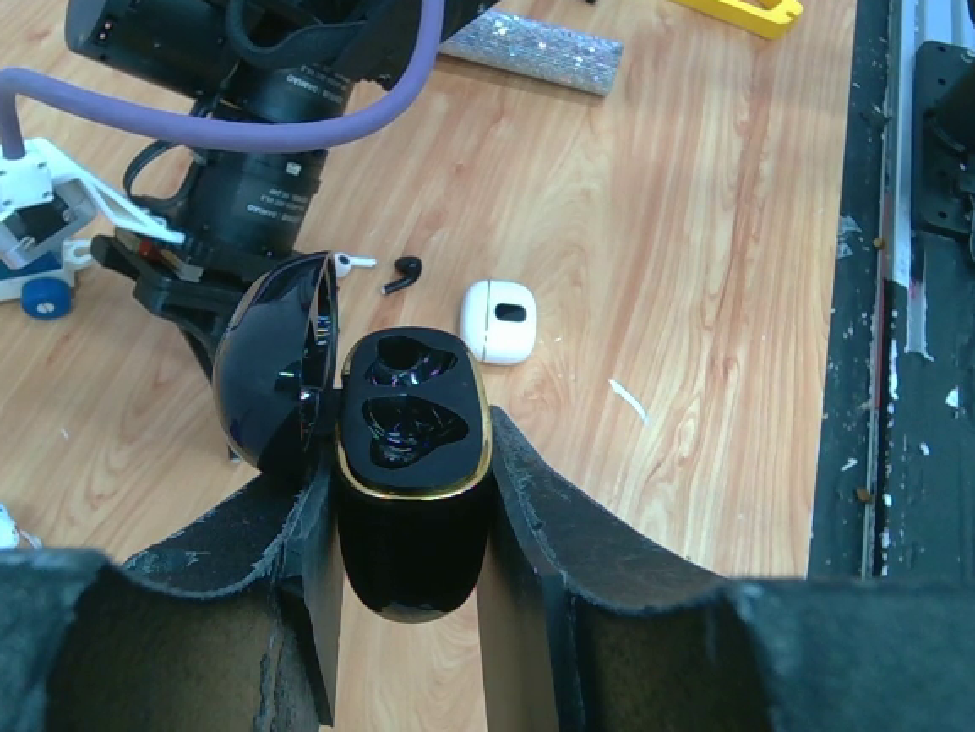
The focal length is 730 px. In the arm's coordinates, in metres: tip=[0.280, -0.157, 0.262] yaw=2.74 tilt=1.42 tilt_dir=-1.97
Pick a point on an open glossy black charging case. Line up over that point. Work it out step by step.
Open glossy black charging case: at (414, 479)
Going straight down, the gripper lands at: (415, 418)
Offset right in the picture ≈ 0.001 m
Offset up in the picture ≈ -0.029 m
Picture right, in the arm's axes = (cos(yaw), sin(yaw)) = (cos(2.74), sin(2.74)) = (-0.920, 0.391)
Picture up, in the arm's axes = (-sin(yaw), cos(yaw)) = (-0.391, -0.920)
Move = offset right × picture right + offset up × picture up = 0.001 × (-0.920, 0.391) + (-0.029) × (-0.391, -0.920) = (0.010, 0.027) m
Goal = tip + move = (0.280, -0.157) + (0.010, 0.027) = (0.290, -0.130) m
Length of the move = √(0.010² + 0.027²) = 0.029 m
Lined up already (within 0.02 m)? 0.029 ≥ 0.02, so no
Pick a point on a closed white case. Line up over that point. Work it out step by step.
Closed white case: at (499, 322)
Going straight down, the gripper lands at: (415, 418)
Offset right in the picture ≈ 0.044 m
Offset up in the picture ≈ 0.163 m
Picture right, in the arm's axes = (cos(yaw), sin(yaw)) = (cos(2.74), sin(2.74)) = (-0.920, 0.391)
Picture up, in the arm's axes = (-sin(yaw), cos(yaw)) = (-0.391, -0.920)
Move = offset right × picture right + offset up × picture up = 0.044 × (-0.920, 0.391) + 0.163 × (-0.391, -0.920) = (-0.104, -0.133) m
Goal = tip + move = (0.280, -0.157) + (-0.104, -0.133) = (0.176, -0.290) m
Length of the move = √((-0.104)² + (-0.133)²) = 0.169 m
Lined up already (within 0.02 m)? 0.169 ≥ 0.02, so no
